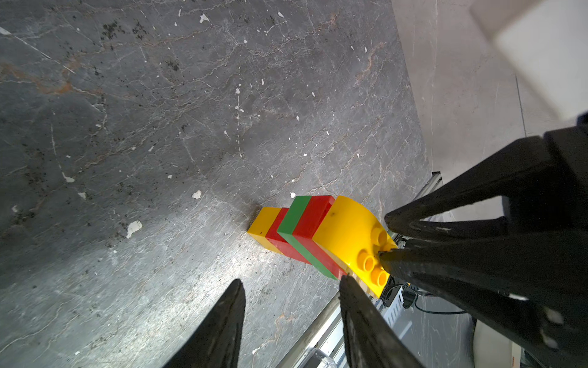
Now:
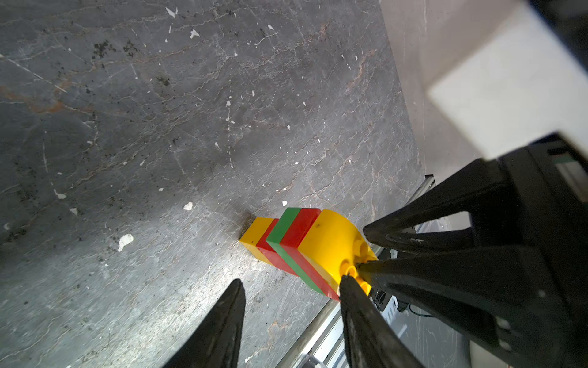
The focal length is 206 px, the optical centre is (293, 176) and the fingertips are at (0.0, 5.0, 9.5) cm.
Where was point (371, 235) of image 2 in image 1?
[394, 223]
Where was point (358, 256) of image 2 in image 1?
[377, 246]
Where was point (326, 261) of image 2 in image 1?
[342, 251]
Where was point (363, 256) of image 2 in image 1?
[382, 246]
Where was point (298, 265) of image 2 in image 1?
[311, 254]
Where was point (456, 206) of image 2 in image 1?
[492, 190]
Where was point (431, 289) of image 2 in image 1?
[465, 278]
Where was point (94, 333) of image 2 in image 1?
[102, 320]
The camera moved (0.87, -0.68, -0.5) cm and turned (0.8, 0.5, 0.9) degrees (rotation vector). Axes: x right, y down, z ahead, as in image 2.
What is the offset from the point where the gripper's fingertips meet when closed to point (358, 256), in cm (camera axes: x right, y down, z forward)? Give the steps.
Same point in image 1: (377, 246)
Lens distortion: small
Corrected for the turn = (377, 246) rotated by (-0.8, -0.5, -0.9) degrees = (376, 248)
Disparity in x = 376 - 358 = 18 px
Pixels from centre = 376 - 293 = 83 px
Depth = (focal length * move right - pixels from centre * move ahead) / disparity = (206 * 0.87 - 83 * (-0.5)) / 18 = (179.22 - (-41.5)) / 18 = 220.72 / 18 = 12.3 cm
Right of the camera ~ 3.9 cm
Down from the camera ~ 4.5 cm
Offset = (right, down, depth) - fingertips = (3.9, 4.5, 12.3) - (0.0, 5.0, 9.5) = (3.9, -0.5, 2.8) cm
Would closing now pinch that exact spot? no
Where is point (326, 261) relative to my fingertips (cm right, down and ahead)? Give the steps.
Same point in image 1: (342, 251)
Lens distortion: small
Corrected for the turn = (342, 251) rotated by (-0.8, -0.5, -0.9) degrees = (342, 253)
Disparity in x = 342 - 326 = 16 px
Pixels from centre = 342 - 293 = 49 px
Depth = (focal length * move right - pixels from centre * move ahead) / disparity = (206 * 0.87 - 49 * (-0.5)) / 16 = (179.22 - (-24.5)) / 16 = 203.72 / 16 = 12.7 cm
Right of the camera ~ 2.1 cm
Down from the camera ~ 5.0 cm
Offset = (right, down, depth) - fingertips = (2.1, 5.0, 12.7) - (0.0, 5.0, 9.5) = (2.1, 0.0, 3.2) cm
Would closing now pinch that exact spot? no
